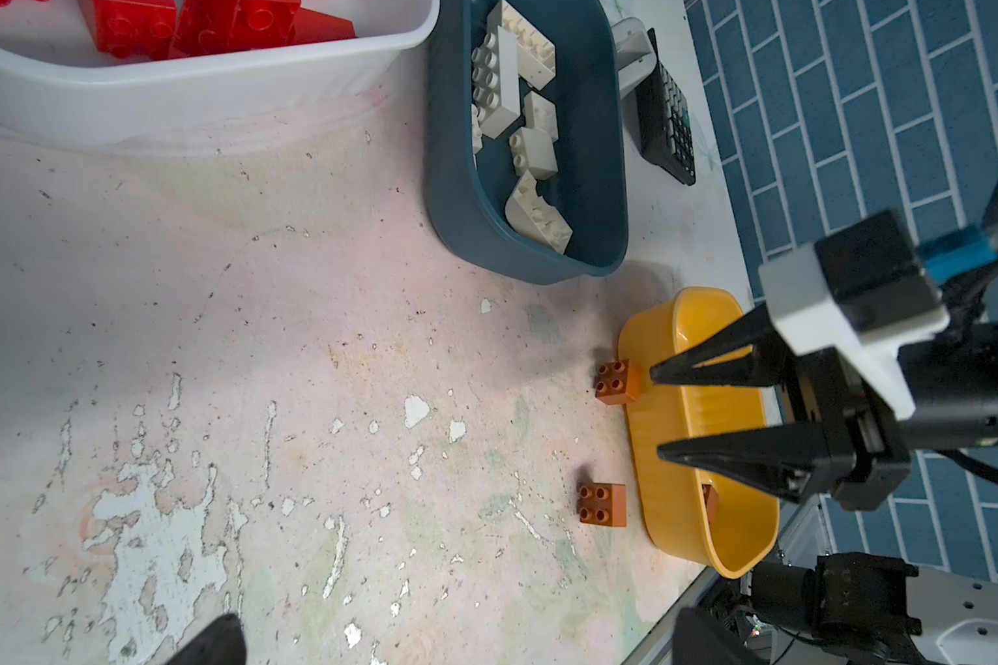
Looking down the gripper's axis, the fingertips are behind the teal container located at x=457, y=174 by 237 mm.
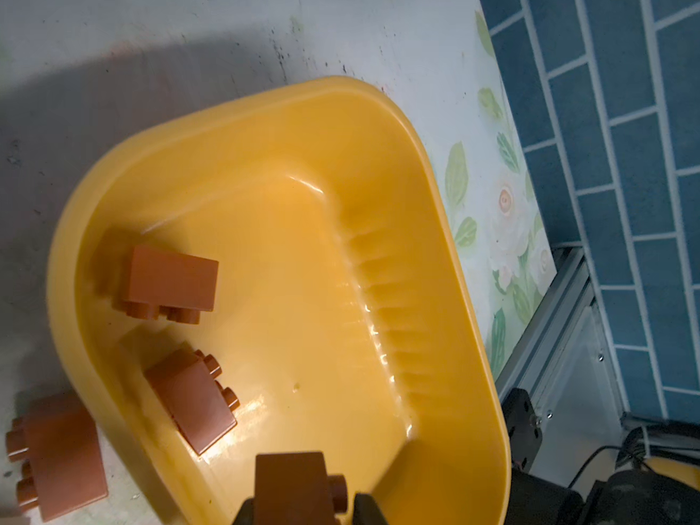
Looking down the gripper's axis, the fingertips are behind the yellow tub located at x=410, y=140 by 99 mm.
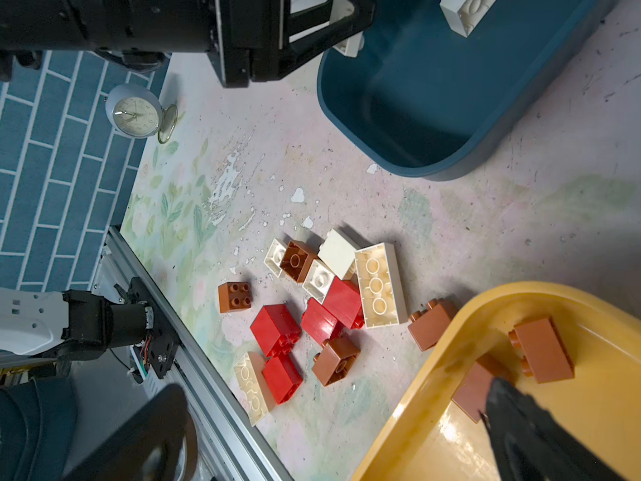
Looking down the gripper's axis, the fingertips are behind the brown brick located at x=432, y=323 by 103 mm.
